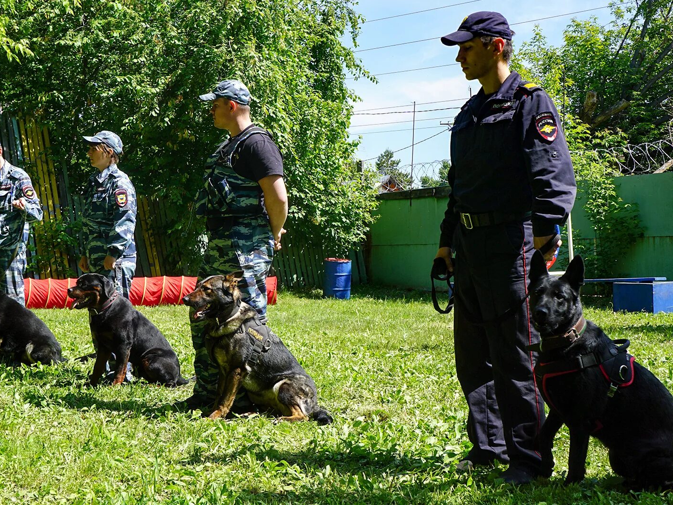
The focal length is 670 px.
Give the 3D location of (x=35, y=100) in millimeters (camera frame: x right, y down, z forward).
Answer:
(-5074, -2556, 11243)

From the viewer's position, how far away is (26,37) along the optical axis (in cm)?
1114

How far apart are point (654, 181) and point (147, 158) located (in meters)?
8.72

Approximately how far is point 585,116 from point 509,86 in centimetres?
1963

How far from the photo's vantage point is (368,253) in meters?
15.9

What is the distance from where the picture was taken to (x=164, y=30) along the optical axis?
37.7 ft

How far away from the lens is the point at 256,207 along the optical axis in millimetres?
4274

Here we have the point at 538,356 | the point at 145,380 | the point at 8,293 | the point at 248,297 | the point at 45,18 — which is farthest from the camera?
the point at 45,18

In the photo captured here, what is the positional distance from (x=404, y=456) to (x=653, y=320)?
6.36m

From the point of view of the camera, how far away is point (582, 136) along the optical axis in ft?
42.1

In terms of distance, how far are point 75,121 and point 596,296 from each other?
31.3 feet

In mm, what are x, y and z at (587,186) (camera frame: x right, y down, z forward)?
(4367, -1154, 11726)

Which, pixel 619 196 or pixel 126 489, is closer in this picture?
pixel 126 489

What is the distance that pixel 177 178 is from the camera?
11.6 m

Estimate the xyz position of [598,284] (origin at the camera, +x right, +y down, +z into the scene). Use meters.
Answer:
(4.55, 0.55, 11.71)

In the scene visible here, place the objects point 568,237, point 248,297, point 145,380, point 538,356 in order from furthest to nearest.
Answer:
point 568,237, point 145,380, point 248,297, point 538,356

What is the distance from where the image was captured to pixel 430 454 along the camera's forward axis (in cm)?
348

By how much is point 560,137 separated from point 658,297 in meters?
7.49

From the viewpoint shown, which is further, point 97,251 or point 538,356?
point 97,251

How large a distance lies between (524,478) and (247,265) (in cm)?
212

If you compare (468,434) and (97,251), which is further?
(97,251)

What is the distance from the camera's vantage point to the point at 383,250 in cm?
1544

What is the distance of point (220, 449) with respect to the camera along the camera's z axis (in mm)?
3632
